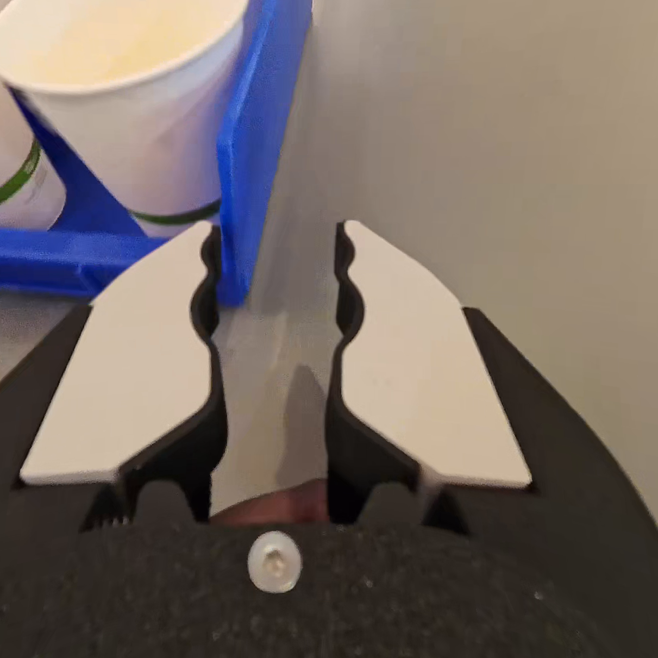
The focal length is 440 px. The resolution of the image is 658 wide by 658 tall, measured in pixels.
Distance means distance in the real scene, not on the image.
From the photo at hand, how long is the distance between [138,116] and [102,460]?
4.26 inches

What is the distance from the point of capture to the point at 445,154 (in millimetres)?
243

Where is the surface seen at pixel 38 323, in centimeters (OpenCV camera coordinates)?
(-14.4, -0.4, 20.1)

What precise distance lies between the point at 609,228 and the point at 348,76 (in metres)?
0.18

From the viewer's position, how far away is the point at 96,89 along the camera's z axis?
0.358 ft

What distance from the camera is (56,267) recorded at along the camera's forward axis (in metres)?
0.16

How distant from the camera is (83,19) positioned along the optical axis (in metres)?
0.14

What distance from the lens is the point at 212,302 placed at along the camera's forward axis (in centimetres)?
10.1

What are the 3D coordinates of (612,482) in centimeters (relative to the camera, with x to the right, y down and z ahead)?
(3.9, 2.0, 7.1)

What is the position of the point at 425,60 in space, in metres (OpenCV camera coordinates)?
(0.063, -0.183, 0.278)

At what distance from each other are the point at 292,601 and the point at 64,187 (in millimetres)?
267

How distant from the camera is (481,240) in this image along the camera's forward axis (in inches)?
8.58

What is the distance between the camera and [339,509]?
0.17m

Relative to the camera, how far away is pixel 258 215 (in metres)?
0.19

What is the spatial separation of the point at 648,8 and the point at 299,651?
0.41 metres

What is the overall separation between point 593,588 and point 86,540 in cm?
5.9

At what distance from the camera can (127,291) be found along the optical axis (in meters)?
0.09
